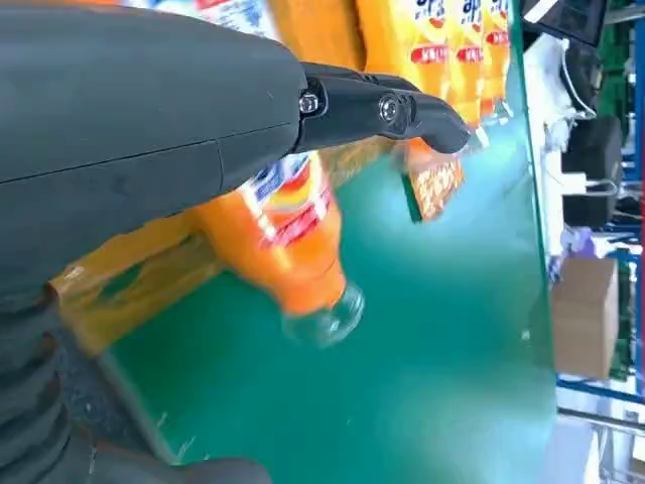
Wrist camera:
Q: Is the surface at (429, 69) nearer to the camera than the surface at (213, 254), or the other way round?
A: The surface at (213, 254).
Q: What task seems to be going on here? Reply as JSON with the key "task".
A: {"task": "handling packaged goods with a gripper"}
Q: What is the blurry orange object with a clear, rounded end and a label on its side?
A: It looks like a bottle with an orange body.
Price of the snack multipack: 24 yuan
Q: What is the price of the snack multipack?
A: The snack multipack costs 24 yuan.
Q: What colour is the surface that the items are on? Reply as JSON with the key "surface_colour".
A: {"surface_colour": "green"}
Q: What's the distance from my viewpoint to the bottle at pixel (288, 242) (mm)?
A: ~253 millimeters.
